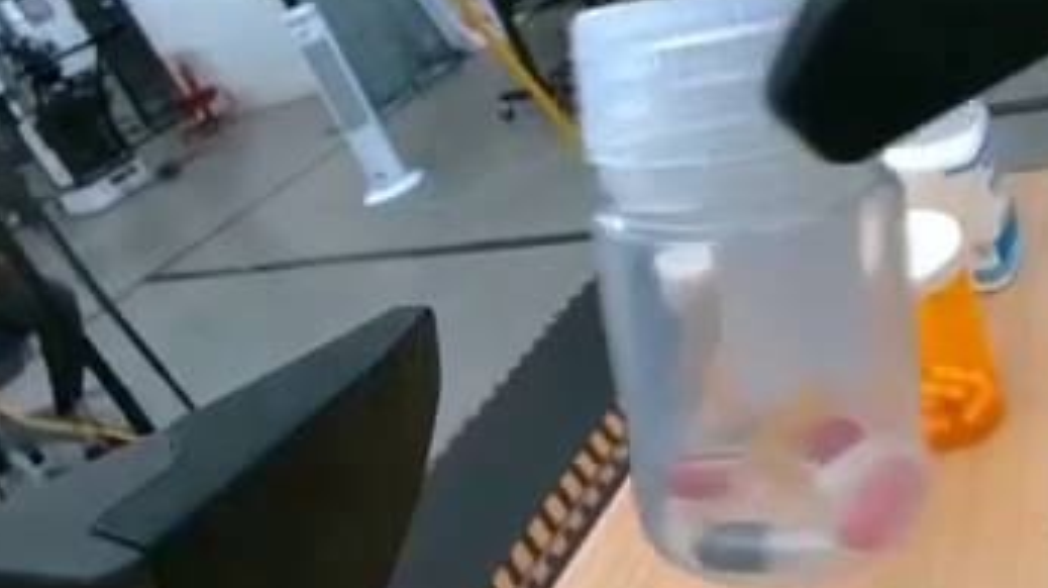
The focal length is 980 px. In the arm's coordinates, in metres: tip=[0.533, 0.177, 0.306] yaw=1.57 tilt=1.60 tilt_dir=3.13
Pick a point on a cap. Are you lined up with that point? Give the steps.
Cap: pixel (679, 86)
Going straight down, the gripper lands at: (753, 365)
Error right in the picture ≈ 0.004 m
Error up in the picture ≈ -0.004 m
Picture right, in the arm's axes = (cos(yaw), sin(yaw)) = (cos(1.57), sin(1.57)) = (0.001, 1.000)
Picture up, in the arm's axes = (-sin(yaw), cos(yaw)) = (-1.000, 0.001)
Move = error right * picture right + error up * picture up = 0.004 * (0.001, 1.000) + (-0.004) * (-1.000, 0.001) = (0.004, 0.004) m
Target = tip + move = (0.533, 0.177) + (0.004, 0.004) = (0.537, 0.181) m
Distance to move = sqrt(0.004^2 + 0.004^2) = 0.006 m
Lined up (within 0.02 m)? 0.006 < 0.02, so yes
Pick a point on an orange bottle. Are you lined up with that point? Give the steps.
Orange bottle: pixel (958, 368)
Going straight down, the gripper lands at: (753, 365)
Error right in the picture ≈ 0.040 m
Error up in the picture ≈ 0.175 m
Picture right, in the arm's axes = (cos(yaw), sin(yaw)) = (cos(1.57), sin(1.57)) = (0.001, 1.000)
Picture up, in the arm's axes = (-sin(yaw), cos(yaw)) = (-1.000, 0.001)
Move = error right * picture right + error up * picture up = 0.040 * (0.001, 1.000) + 0.175 * (-1.000, 0.001) = (-0.175, 0.040) m
Target = tip + move = (0.533, 0.177) + (-0.175, 0.040) = (0.358, 0.217) m
Distance to move = sqrt((-0.175)^2 + 0.040^2) = 0.180 m
Lined up (within 0.02 m)? 0.180 >= 0.02, so no
